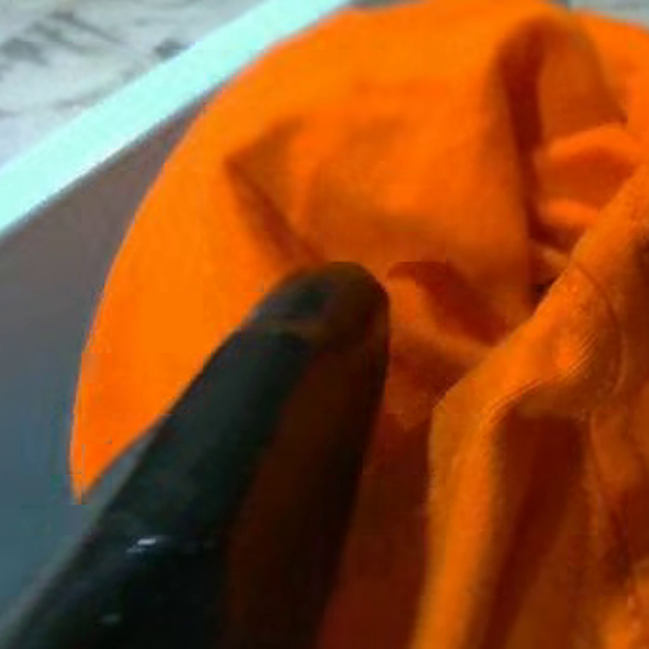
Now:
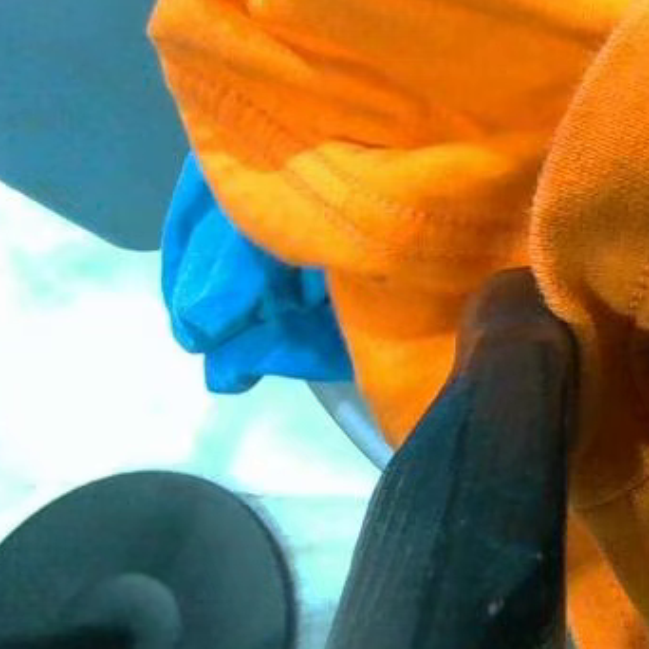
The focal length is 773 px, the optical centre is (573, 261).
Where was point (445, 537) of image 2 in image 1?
on the gripper
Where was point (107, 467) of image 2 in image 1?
out of view
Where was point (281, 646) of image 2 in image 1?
out of view
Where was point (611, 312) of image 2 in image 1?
moved
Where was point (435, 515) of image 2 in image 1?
on the gripper
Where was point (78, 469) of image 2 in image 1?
out of view
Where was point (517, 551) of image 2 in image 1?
on the gripper
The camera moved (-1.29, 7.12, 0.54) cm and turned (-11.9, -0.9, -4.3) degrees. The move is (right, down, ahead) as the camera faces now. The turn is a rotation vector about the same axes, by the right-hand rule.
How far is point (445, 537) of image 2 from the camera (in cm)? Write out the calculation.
Match in image 1: it moves with the camera, so can't triangulate
Estimated depth ≈ 5.7 cm
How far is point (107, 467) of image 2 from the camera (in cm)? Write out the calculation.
Match in image 1: out of view, so can't triangulate
Estimated depth ≈ 73.9 cm
